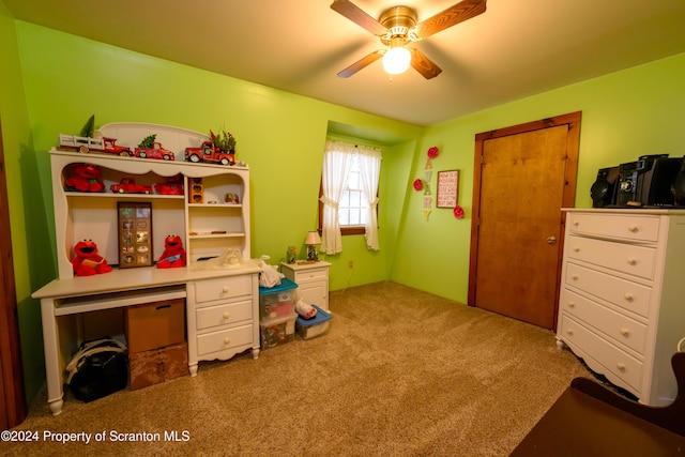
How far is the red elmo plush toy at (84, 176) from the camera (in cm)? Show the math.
Opposite edges: (64, 184), (104, 184)
Actual size ≈ 28.9 cm
Size in the image = 104 - 64 = 40 px
Focal length ≈ 260 px
Distance = focal length · actual size / size in the image = 260 · 28.9 / 40 = 187.8 cm
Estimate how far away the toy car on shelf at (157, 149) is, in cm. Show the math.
Opposite edges: (133, 151), (174, 154)
Actual size ≈ 31.6 cm
Size in the image = √((174 - 133)² + (154 - 151)²) = 41 px
Distance = focal length · actual size / size in the image = 260 · 31.6 / 41 = 200.4 cm
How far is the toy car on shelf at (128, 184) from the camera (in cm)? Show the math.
Opposite edges: (110, 186), (151, 187)
Actual size ≈ 32.0 cm
Size in the image = √((151 - 110)² + (187 - 186)²) = 41 px
Distance = focal length · actual size / size in the image = 260 · 32.0 / 41 = 202.9 cm
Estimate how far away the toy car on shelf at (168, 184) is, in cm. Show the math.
Opposite edges: (153, 186), (183, 186)
Actual size ≈ 25.3 cm
Size in the image = 183 - 153 = 30 px
Distance = focal length · actual size / size in the image = 260 · 25.3 / 30 = 219.3 cm
